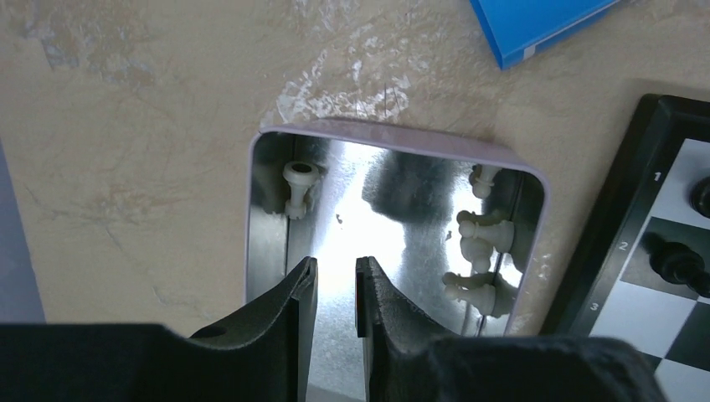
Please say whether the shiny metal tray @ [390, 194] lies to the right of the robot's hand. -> yes
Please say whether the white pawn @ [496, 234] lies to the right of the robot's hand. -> yes
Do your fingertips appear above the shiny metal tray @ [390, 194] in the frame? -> no
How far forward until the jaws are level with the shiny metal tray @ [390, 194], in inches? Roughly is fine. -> 2 in
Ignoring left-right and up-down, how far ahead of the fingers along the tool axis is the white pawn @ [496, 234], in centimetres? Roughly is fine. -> 2 cm
